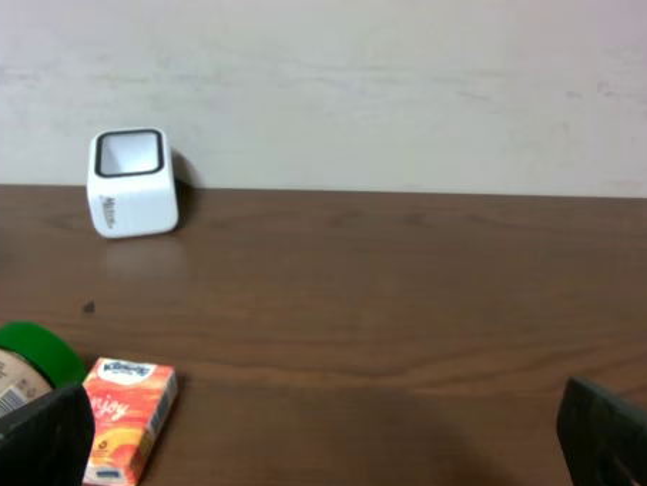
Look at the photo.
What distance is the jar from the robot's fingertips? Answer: Approximately 23.0 cm.
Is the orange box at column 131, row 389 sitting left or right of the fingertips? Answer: Left.
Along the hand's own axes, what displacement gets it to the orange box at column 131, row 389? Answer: Left 11.5 cm; down 11.9 cm; forward 14.7 cm.
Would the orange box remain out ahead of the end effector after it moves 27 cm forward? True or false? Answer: False.
